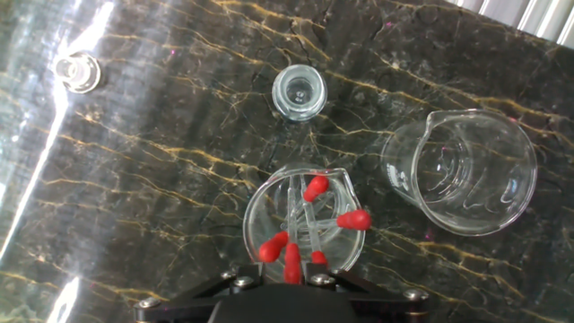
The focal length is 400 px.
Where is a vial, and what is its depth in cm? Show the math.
Location: (300, 86)
Endpoints: (284, 70), (314, 115)
Apparent span = √((314 − 284)² + (115 − 70)²) = 54 px
Actual span ≈ 4.2 cm
Distance = focal length × actual span ÷ apparent span = 400 × 4.2 ÷ 54 = 31.1 cm
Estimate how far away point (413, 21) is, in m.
0.37
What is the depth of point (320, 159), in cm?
38.2
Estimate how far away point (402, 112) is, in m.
0.38
